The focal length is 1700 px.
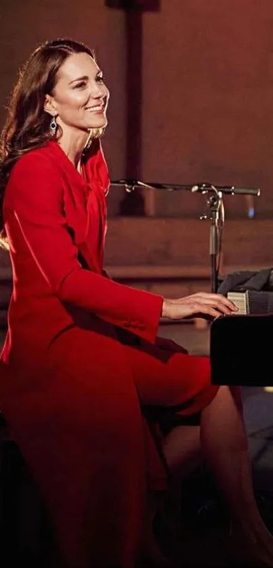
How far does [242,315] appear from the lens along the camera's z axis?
123 inches

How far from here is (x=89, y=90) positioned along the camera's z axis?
13.3 feet

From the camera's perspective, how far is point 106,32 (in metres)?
6.41

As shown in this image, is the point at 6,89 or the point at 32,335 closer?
the point at 32,335

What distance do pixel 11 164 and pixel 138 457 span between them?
28.0 inches

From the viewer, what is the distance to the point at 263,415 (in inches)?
260

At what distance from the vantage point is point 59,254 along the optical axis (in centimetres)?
350

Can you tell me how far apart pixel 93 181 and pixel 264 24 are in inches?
122

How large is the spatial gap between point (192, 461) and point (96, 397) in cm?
43

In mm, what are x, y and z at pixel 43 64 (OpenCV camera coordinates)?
(-215, -506, 3920)

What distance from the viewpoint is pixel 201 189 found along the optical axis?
17.6 ft

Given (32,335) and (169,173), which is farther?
(169,173)

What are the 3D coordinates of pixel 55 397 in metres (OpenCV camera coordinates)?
(-0.17, 0.25, 3.69)

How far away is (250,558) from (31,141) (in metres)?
1.07

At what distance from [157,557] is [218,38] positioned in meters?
3.29

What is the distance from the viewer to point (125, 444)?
11.9ft

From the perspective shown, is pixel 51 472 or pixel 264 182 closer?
pixel 51 472

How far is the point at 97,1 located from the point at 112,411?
3.07 m

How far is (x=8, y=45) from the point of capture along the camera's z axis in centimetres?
604

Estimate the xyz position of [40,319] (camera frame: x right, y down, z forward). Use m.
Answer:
(-0.21, 0.08, 3.71)

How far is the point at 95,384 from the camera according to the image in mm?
3652
